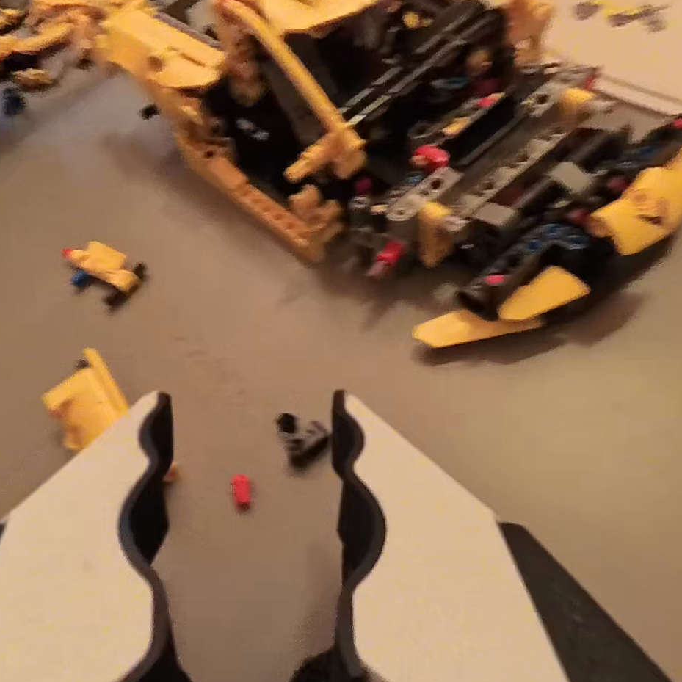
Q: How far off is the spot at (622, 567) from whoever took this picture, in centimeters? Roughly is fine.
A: Looks like 16 cm.
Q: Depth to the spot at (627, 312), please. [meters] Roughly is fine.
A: It's about 0.21 m away.
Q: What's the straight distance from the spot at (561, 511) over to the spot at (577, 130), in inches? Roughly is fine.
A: Around 5 in.
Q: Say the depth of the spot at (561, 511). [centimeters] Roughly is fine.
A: Roughly 17 cm from the viewpoint.
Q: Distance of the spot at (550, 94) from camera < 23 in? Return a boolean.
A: true
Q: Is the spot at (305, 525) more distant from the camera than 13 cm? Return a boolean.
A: true
